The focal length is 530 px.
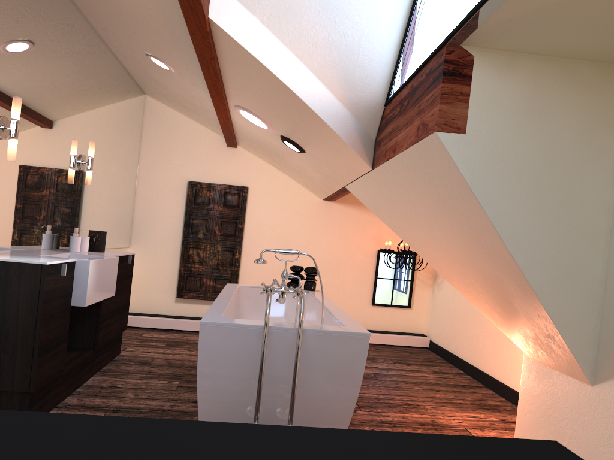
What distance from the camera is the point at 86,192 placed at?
417 cm

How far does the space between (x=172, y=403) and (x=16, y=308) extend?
112 centimetres

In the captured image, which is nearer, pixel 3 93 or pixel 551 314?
pixel 551 314

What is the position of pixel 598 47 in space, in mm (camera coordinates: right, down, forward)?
(1140, -801, 2081)

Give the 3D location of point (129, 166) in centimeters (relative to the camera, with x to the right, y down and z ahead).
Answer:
(-180, -86, 541)

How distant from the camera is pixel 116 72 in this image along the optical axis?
4.66 metres

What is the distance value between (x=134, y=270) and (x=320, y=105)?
3.52 metres

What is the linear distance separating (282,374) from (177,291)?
3.47 metres

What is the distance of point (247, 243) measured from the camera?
5.88 m

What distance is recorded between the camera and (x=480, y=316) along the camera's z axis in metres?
4.69

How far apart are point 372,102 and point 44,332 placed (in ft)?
7.23

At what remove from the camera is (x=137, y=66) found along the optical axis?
455cm

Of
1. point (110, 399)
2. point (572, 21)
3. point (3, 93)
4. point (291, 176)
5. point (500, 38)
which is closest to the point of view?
point (572, 21)

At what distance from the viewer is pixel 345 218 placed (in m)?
5.97

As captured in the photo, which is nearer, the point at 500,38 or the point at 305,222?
the point at 500,38

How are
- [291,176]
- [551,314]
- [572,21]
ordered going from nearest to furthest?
[572,21] → [551,314] → [291,176]

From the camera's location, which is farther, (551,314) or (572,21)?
(551,314)

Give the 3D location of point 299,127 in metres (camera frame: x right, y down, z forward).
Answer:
(-0.05, -0.83, 3.56)

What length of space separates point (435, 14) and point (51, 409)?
2896mm

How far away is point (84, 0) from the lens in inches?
134

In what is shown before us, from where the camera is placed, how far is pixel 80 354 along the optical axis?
345 cm

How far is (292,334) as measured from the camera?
249 centimetres

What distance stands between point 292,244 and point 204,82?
2.45 m
